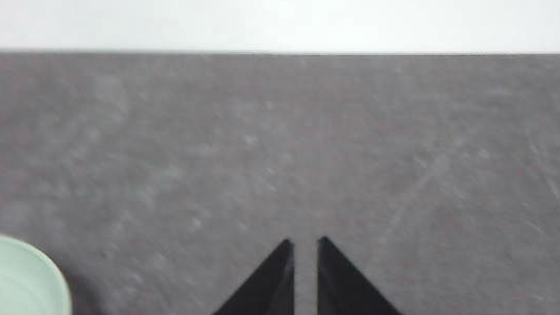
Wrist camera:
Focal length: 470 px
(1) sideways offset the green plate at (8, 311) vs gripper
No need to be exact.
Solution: Approximately 172 millimetres left.
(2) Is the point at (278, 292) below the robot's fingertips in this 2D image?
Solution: Yes.
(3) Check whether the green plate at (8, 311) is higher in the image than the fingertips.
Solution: No.
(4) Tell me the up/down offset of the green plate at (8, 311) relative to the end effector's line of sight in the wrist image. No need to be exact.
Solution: 120 millimetres down.
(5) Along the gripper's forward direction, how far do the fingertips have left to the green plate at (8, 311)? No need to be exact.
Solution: That'd be 116 millimetres.
